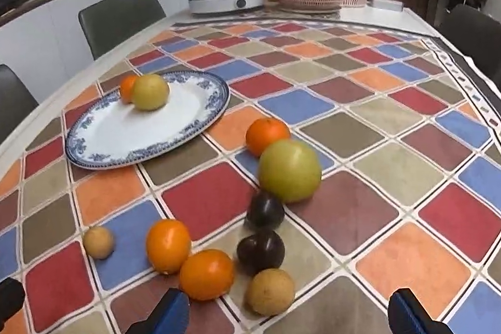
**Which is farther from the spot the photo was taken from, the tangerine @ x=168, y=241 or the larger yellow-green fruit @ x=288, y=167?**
The larger yellow-green fruit

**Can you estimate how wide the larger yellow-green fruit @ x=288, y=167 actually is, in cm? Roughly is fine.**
5 cm

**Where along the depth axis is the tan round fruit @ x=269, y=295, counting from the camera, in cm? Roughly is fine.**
16 cm

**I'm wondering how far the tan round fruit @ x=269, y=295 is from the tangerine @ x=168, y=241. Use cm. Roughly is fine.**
7 cm

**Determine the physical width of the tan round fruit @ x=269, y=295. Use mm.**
26 mm

